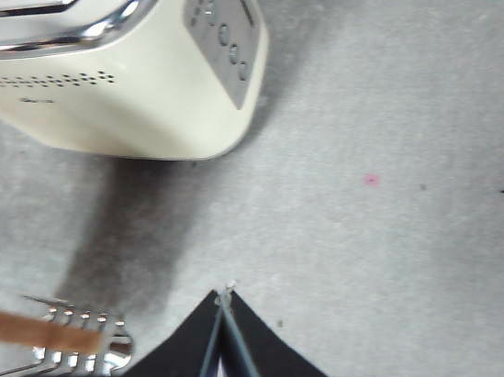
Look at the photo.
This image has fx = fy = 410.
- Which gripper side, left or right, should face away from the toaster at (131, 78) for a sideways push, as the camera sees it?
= right
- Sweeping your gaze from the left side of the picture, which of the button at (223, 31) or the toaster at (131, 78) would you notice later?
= the button
